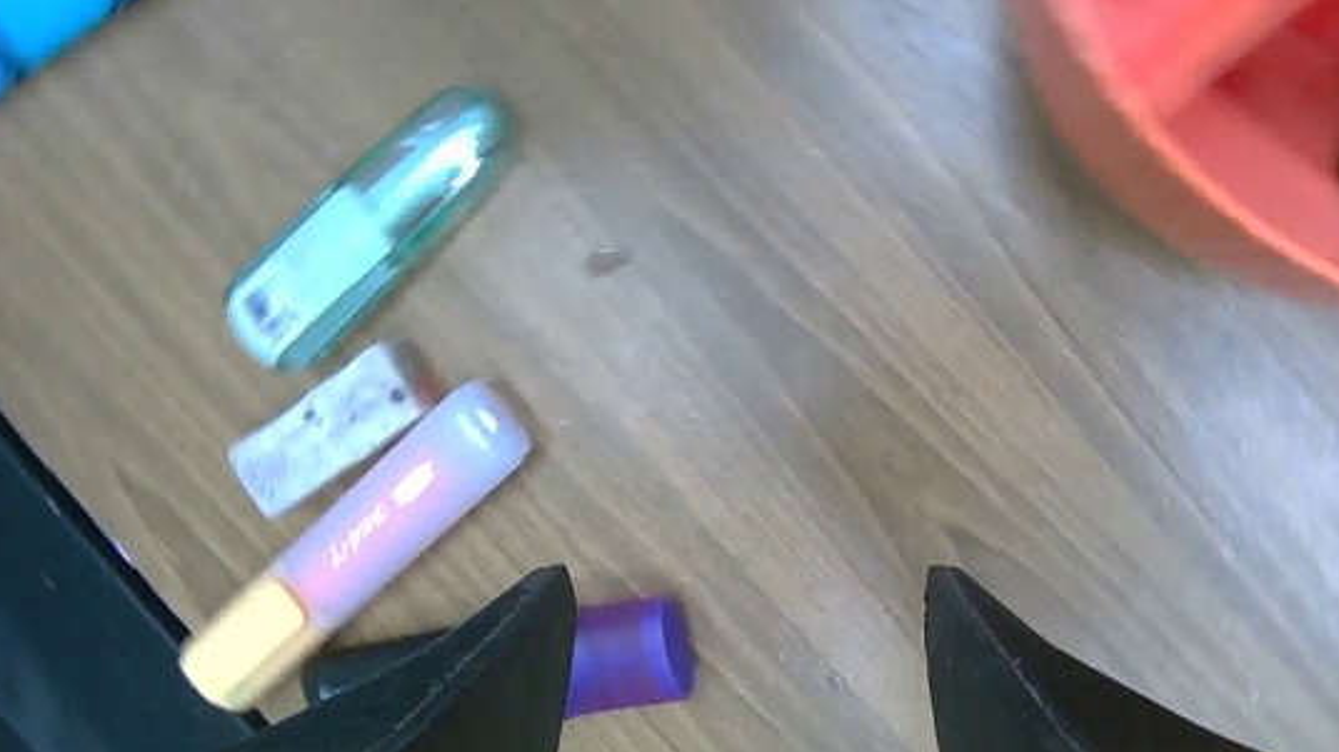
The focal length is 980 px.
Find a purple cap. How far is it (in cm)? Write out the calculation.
Position in the image: (633, 645)
Opposite edges: (617, 602), (632, 705)
Size in pixels = sqrt((632 - 617)^2 + (705 - 602)^2) = 104 px
True size: about 2.5 cm
Depth = focal length * true size / size in pixels = 980 * 2.5 / 104 = 23.6 cm
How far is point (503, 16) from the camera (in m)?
0.224
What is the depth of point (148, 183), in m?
0.250
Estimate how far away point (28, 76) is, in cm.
25.0
